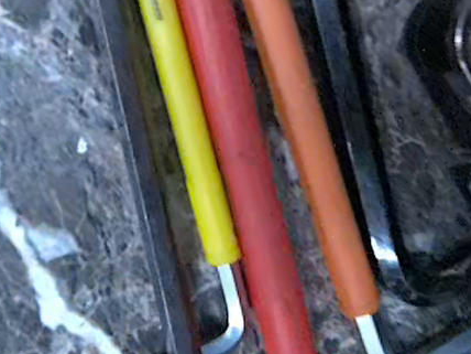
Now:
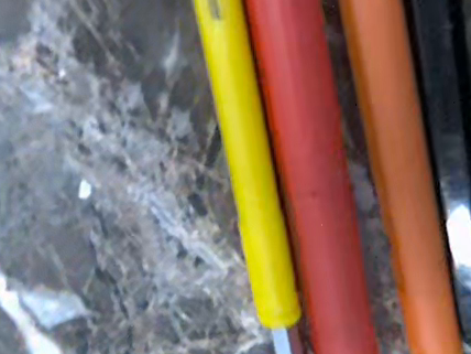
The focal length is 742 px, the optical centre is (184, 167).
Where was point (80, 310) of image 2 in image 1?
[73, 247]
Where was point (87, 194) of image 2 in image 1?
[83, 150]
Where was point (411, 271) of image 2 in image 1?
[327, 224]
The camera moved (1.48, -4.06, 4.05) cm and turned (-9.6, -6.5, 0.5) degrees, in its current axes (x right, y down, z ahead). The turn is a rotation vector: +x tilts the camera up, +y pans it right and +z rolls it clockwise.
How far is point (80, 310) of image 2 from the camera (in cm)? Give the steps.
Match in image 1: (73, 247)
Lens distortion: small, but non-square pixels can throw off triangulation
Depth ≈ 15.4 cm
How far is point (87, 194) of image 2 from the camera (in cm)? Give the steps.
Match in image 1: (83, 150)
Lens distortion: small
Corrected for the turn = (83, 150) rotated by (9.6, 6.5, -0.5) degrees = (166, 25)
Shift in y = 25 − 194 = -169 px
Pixels from centre = 25 − 167 = -142 px
Depth = (focal length × move down − pixels from centre × move ahead) ÷ shift = (742 × (-4.06) − (-142) × 4.05) ÷ (-169) = (-3012.52 − (-575.1)) ÷ (-169) = -2437.42 ÷ (-169) = 14.4 cm
